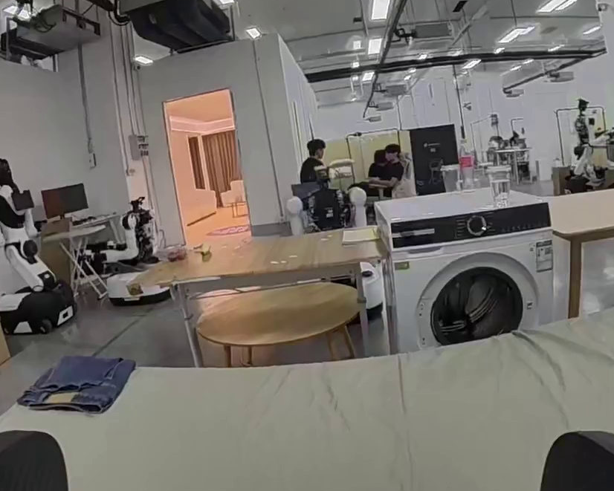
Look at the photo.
From the camera's point of view, is the surface at column 8, row 312 or the surface at column 16, row 103 farther away?
Answer:
The surface at column 16, row 103
distance from camera to the surface at column 524, row 249? No need to be exact.
Answer:
1.3m
What distance separates the surface at column 109, row 40 from the camera? No need to be exact.
Answer:
5.3m
which is deeper the surface at column 386, row 234 or the surface at column 160, row 490
Answer:
The surface at column 386, row 234
Does the surface at column 323, row 437 fall at a range of less than 0.5m from the camera?
Answer:
No
If you stretched a string from the surface at column 109, row 40 straight to the surface at column 386, row 234, how long would it be? No need to be exact.
Answer:
5.8m
